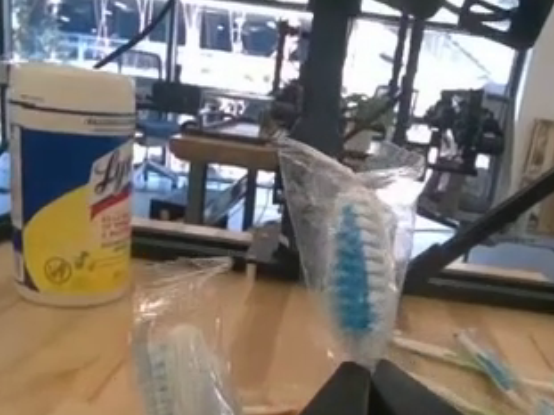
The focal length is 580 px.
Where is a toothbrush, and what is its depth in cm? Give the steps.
Position in the image: (358, 252)
Edges: (361, 187), (361, 362)
Size in the image = 362 − 187 = 175 px
Actual size ≈ 3.4 cm
Distance from the camera = focal length × actual size ÷ size in the image = 580 × 3.4 ÷ 175 = 11.3 cm
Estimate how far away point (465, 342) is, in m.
0.557
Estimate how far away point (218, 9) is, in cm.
446.0
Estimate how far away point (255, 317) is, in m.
0.574
